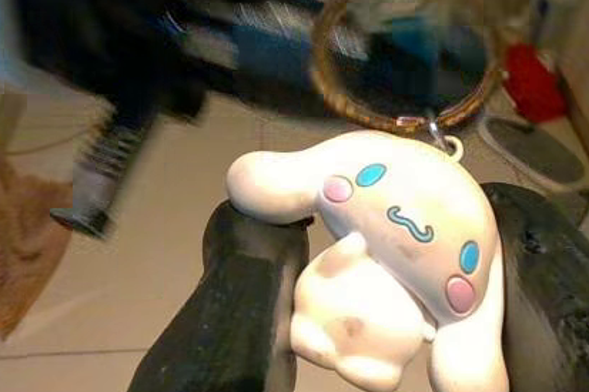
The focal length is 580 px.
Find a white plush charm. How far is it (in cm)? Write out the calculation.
Location: (411, 274)
Edge pixels: (296, 302), (501, 259)
Apparent size = sqrt((501 - 296)^2 + (302 - 259)^2) = 209 px
Real size ≈ 3.0 cm
Depth = focal length * real size / apparent size = 580 * 3.0 / 209 = 8.3 cm
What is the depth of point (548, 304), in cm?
6.9
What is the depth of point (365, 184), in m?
0.082
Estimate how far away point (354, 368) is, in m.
0.083
